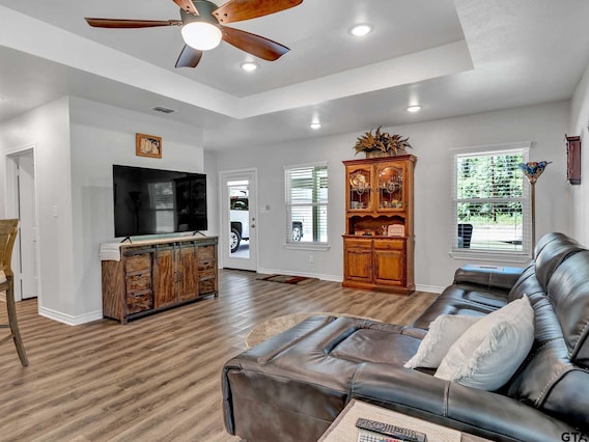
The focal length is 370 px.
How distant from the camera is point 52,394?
2371 mm

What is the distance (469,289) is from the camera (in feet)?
10.6

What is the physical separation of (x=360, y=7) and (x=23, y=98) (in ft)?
11.8

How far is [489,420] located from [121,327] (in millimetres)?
3624

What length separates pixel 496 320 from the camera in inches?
53.2

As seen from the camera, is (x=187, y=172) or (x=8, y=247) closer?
(x=8, y=247)

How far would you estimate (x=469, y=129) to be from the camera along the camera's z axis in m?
5.09

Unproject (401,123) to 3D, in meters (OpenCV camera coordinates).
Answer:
(1.58, -1.44, 5.49)

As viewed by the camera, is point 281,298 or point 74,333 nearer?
point 74,333

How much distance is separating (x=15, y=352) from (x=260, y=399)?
2778 mm

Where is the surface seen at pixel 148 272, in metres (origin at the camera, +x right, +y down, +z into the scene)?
(-1.65, 0.58, 4.08)

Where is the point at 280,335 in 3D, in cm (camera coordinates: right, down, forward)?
(-8, 62, 197)

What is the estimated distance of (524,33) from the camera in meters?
2.76

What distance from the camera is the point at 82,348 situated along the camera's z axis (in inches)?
125

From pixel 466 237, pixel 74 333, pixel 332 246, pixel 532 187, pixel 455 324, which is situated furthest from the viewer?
pixel 332 246

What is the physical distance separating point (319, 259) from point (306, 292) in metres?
1.15

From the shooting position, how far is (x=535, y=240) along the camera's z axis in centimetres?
469

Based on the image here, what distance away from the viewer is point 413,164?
541cm

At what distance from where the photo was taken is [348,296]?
510 cm

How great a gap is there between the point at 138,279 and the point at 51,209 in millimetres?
1312

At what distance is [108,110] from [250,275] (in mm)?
3781

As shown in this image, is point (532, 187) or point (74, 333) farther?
point (532, 187)

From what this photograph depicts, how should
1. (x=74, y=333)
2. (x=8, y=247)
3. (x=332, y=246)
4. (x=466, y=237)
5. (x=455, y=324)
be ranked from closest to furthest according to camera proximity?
(x=455, y=324)
(x=8, y=247)
(x=74, y=333)
(x=466, y=237)
(x=332, y=246)
